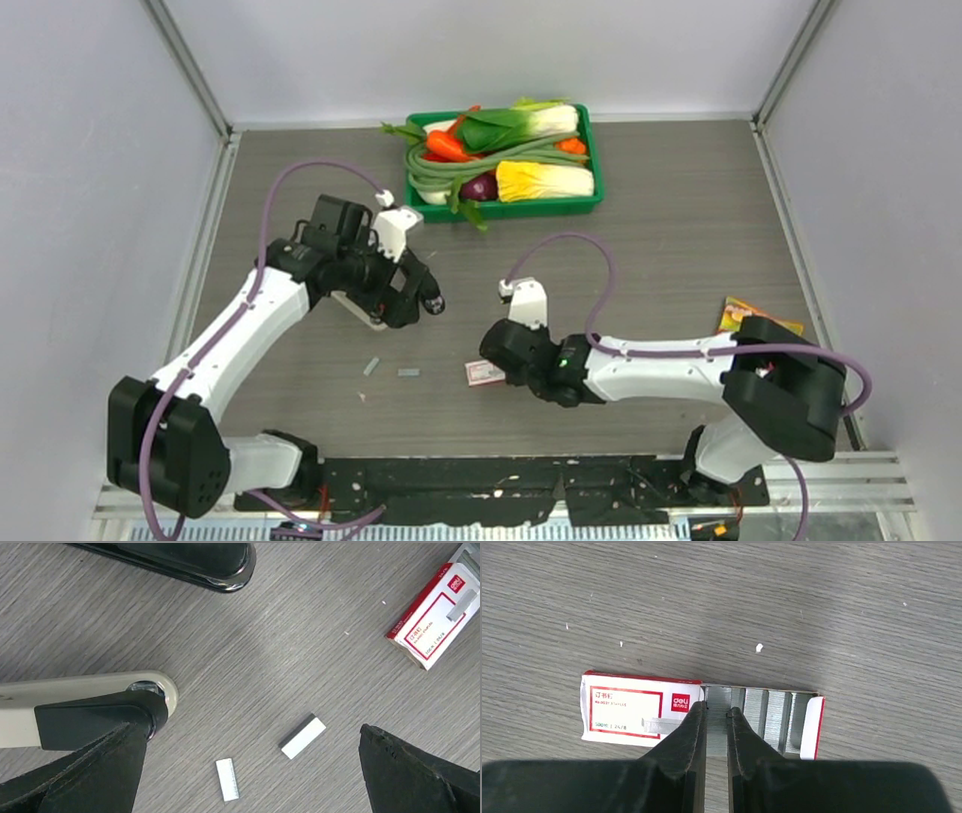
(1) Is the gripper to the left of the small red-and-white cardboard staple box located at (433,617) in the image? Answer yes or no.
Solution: yes
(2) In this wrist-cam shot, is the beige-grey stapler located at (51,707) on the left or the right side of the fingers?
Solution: left
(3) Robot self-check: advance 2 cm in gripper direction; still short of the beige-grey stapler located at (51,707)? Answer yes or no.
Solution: yes
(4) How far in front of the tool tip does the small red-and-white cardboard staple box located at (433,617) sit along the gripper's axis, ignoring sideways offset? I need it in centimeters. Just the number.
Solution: 12.3
